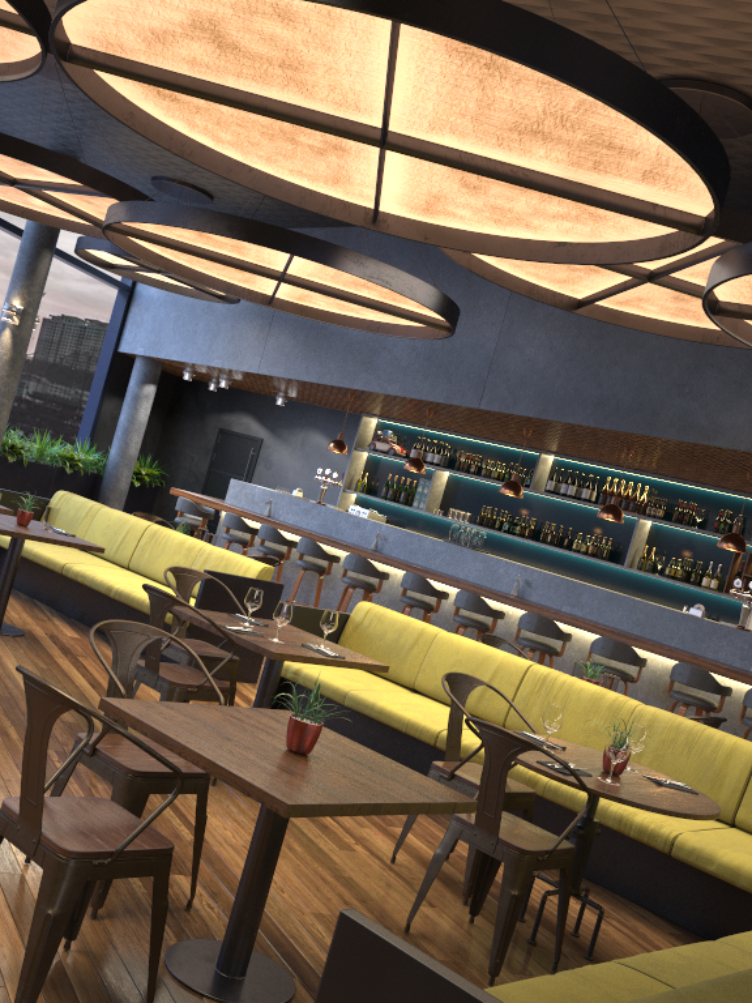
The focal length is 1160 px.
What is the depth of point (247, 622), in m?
6.546
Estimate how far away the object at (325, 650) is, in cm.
616.8
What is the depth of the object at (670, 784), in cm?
507.5
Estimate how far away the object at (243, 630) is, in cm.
610.1
